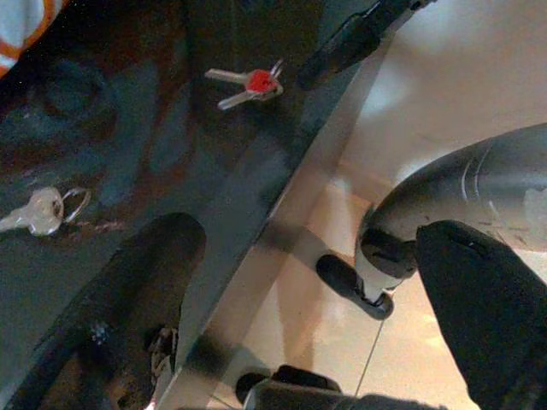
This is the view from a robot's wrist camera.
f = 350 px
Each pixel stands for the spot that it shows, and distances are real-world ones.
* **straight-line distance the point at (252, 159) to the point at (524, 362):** 205 millimeters
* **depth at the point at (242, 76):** 267 millimeters
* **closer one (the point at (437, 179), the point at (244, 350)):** the point at (437, 179)
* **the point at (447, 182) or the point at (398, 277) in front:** the point at (447, 182)
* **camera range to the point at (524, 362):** 63 millimeters
